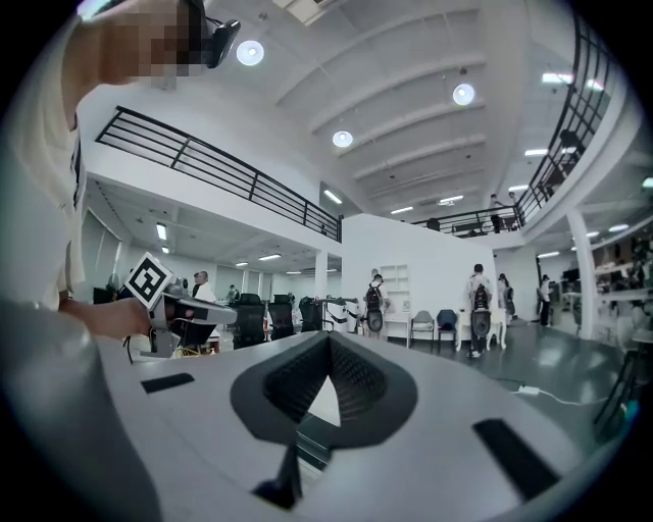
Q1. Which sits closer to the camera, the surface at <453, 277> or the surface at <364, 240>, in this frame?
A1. The surface at <453, 277>

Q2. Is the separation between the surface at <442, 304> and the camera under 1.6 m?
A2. No

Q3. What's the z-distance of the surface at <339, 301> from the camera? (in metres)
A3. 3.21 m

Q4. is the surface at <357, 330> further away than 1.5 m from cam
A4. Yes

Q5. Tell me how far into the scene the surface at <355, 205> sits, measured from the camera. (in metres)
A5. 6.27 m

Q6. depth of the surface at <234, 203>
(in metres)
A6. 2.28 m

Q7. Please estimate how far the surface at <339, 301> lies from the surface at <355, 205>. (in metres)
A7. 4.49 m

